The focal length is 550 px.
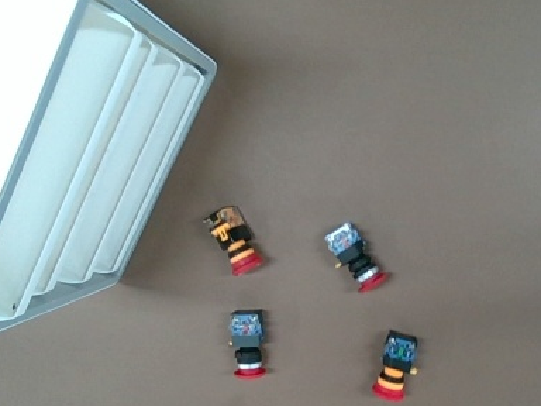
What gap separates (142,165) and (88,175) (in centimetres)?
11.1

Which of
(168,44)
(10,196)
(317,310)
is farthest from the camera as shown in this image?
(317,310)

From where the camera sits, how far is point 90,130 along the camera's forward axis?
44.7 cm

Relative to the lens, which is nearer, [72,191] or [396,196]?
[72,191]

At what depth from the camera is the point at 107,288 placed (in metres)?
0.682

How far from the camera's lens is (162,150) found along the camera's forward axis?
62.2 centimetres

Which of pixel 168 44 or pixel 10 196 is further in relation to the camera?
pixel 168 44

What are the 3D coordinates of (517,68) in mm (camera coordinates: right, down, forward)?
(269, -146, 586)

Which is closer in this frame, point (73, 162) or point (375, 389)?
point (73, 162)

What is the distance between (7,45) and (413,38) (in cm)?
40.4

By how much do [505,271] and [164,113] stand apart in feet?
1.347

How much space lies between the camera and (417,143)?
60.8cm

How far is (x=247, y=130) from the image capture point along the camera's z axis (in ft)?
2.106

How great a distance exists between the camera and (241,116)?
642 mm

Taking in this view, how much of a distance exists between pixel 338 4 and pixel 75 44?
325 millimetres

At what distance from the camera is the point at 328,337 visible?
635 mm

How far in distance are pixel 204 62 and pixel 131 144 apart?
0.127m

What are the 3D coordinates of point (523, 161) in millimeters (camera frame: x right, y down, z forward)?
(280, -47, 588)

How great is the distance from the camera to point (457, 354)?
0.608 meters

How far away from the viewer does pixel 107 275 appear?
644mm

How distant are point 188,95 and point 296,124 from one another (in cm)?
12.2

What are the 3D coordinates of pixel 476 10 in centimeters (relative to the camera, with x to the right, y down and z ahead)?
(22.3, -20.7, 59.2)

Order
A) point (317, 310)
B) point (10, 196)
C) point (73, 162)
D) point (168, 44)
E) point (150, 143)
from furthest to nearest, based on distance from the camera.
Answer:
point (317, 310) → point (150, 143) → point (168, 44) → point (73, 162) → point (10, 196)
